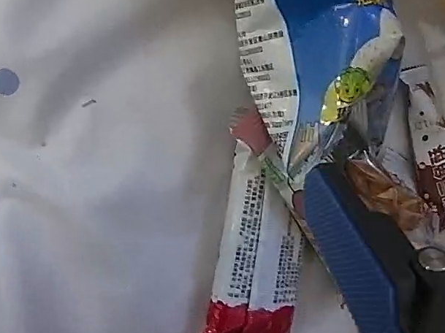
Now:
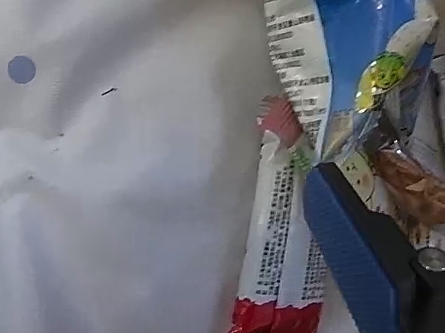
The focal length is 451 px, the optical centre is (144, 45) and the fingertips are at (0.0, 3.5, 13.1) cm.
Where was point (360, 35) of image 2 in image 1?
[326, 51]
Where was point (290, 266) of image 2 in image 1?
[261, 271]
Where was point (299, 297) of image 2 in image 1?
[271, 300]
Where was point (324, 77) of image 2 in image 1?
[291, 91]
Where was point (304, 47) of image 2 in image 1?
[273, 61]
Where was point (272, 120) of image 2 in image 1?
[243, 131]
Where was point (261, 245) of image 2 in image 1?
[233, 250]
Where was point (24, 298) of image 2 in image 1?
[11, 300]
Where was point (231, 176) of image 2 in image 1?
[204, 184]
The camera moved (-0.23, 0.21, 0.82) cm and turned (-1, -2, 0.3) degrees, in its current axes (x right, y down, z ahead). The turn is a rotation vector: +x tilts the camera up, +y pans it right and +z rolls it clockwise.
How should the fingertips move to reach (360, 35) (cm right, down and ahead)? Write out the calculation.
In image 1: (326, 51)
Lens distortion: too large to triangulate
Depth ≈ 12.6 cm
Right of the camera ≈ 6.6 cm
Down from the camera ≈ -0.3 cm
Offset = (right, down, depth) - fingertips = (6.6, -0.3, 12.6) - (0.0, 3.5, 13.1) = (6.6, -3.8, -0.5) cm
Would closing now pinch that exact spot? no
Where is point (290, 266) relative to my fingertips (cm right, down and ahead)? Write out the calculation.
In image 1: (261, 271)
Lens distortion: too large to triangulate
Depth ≈ 14.1 cm
Right of the camera ≈ 5.2 cm
Down from the camera ≈ 7.9 cm
Offset = (right, down, depth) - fingertips = (5.2, 7.9, 14.1) - (0.0, 3.5, 13.1) = (5.2, 4.4, 1.0) cm
Would closing now pinch that exact spot? no
